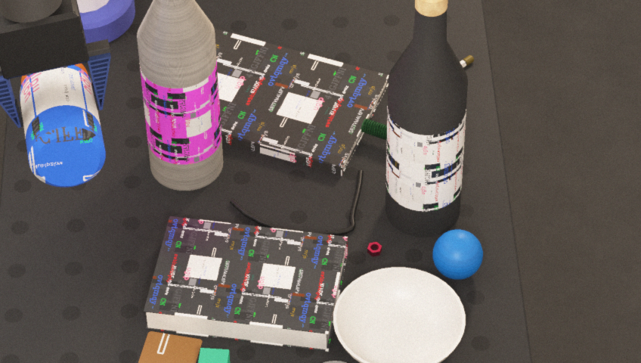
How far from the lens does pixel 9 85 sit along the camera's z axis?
6.312 ft

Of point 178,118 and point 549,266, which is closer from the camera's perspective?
point 178,118

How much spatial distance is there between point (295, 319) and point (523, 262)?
0.924 m

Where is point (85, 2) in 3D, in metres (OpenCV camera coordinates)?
(-0.256, -0.194, 2.259)

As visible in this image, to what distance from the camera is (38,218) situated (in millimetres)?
2118

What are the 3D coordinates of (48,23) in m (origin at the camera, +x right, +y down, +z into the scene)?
(-0.244, -0.142, 1.870)

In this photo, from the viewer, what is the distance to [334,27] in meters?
2.300

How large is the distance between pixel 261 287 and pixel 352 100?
0.926 feet

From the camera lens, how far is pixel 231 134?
2.175 meters

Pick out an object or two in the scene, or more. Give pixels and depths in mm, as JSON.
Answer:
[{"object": "bottle", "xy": [425, 128], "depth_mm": 1978}, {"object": "nut", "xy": [373, 246], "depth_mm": 2085}]

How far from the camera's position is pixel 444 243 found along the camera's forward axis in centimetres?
203.2

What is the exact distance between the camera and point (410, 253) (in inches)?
81.97

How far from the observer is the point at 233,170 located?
2159 millimetres

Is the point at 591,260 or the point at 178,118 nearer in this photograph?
the point at 178,118

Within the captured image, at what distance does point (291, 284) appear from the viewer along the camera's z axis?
2021 mm

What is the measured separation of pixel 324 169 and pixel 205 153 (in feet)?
0.428

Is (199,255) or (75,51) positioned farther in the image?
(199,255)

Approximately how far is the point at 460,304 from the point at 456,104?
7.58 inches
